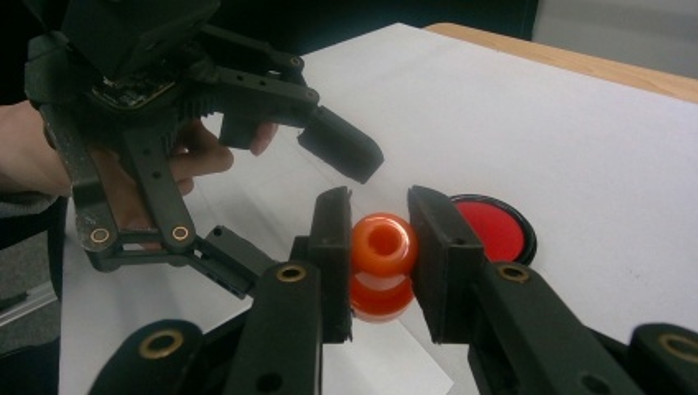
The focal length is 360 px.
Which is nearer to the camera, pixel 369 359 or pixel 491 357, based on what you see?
pixel 491 357

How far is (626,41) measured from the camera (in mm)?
1361

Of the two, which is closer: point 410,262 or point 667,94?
point 410,262

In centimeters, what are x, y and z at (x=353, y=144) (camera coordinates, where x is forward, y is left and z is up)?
(16.9, -0.2, 2.5)

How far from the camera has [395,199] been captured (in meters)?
0.265

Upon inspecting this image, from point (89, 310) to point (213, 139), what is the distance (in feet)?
0.449

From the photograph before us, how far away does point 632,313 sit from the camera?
0.585 ft

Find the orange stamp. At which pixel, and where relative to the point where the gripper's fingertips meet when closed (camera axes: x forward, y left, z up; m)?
(379,265), offset (-0.025, 0.001, -0.010)

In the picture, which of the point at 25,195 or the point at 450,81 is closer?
the point at 25,195

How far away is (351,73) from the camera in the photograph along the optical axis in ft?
1.469

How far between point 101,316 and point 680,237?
35.1cm

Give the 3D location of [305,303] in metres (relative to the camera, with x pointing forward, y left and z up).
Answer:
(0.061, 0.007, -0.018)

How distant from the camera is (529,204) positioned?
9.59 inches

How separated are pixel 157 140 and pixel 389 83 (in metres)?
0.326

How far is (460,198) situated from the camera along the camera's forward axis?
0.782 feet

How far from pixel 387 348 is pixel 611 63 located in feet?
1.455

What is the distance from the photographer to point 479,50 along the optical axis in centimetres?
45.4

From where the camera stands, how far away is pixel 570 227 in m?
0.224
